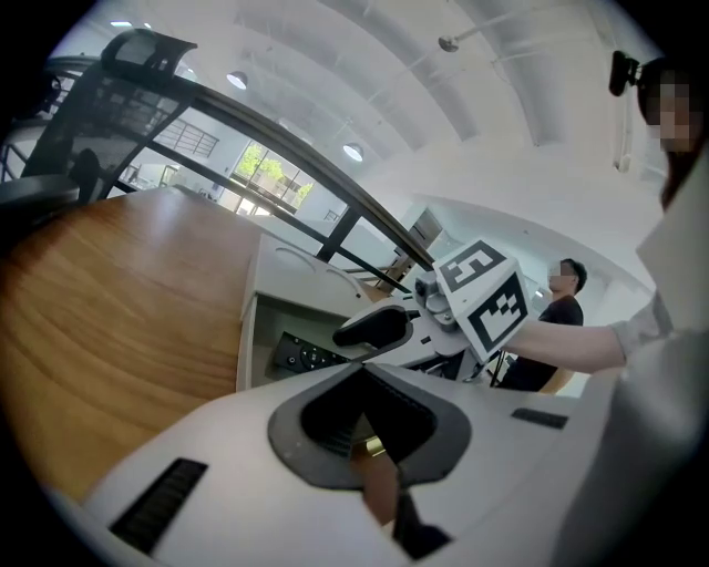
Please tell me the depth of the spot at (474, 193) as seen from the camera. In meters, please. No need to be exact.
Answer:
1.8
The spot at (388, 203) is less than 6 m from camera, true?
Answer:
yes
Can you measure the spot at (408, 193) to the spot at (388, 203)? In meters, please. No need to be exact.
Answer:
0.7
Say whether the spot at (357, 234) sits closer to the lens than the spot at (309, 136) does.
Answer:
yes
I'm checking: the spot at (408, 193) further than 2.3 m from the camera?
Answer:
yes
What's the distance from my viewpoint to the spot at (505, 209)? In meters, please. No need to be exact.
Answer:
1.4
